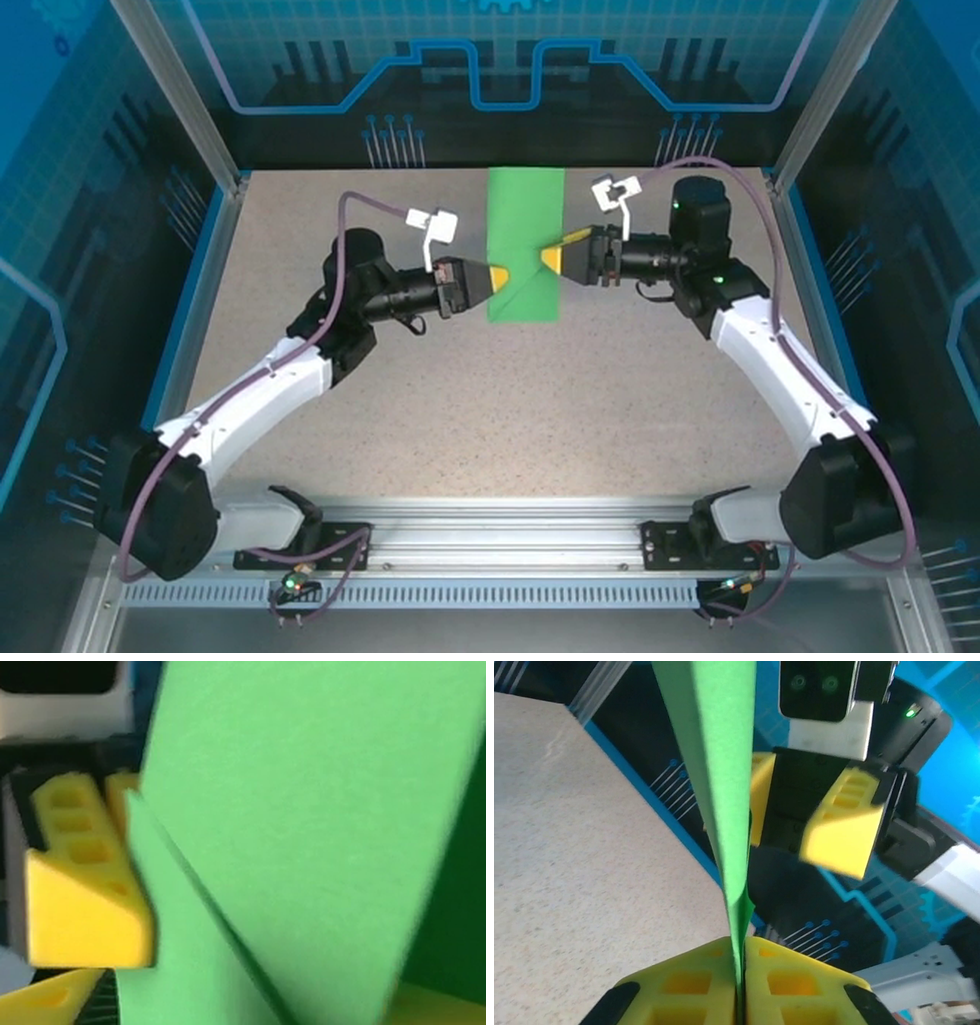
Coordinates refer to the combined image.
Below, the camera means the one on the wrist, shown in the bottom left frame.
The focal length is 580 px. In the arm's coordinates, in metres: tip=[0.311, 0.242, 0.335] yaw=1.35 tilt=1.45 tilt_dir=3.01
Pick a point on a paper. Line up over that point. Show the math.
Paper: at (357, 690)
Spot straight below the gripper: (239, 1012)
Gap right in the picture ≈ 0.044 m
Gap up in the picture ≈ 0.008 m
Picture right, in the arm's axes = (cos(yaw), sin(yaw)) = (cos(1.35), sin(1.35)) = (0.219, 0.976)
Picture up, in the arm's axes = (-sin(yaw), cos(yaw)) = (-0.976, 0.219)
Move = gap right * picture right + gap up * picture up = 0.044 * (0.219, 0.976) + 0.008 * (-0.976, 0.219) = (0.002, 0.045) m
New position = tip + move = (0.311, 0.242) + (0.002, 0.045) = (0.313, 0.287) m
Length of the move = sqrt(0.002^2 + 0.045^2) = 0.045 m
Already lined up (within 0.02 m)? 0.045 >= 0.02, so no
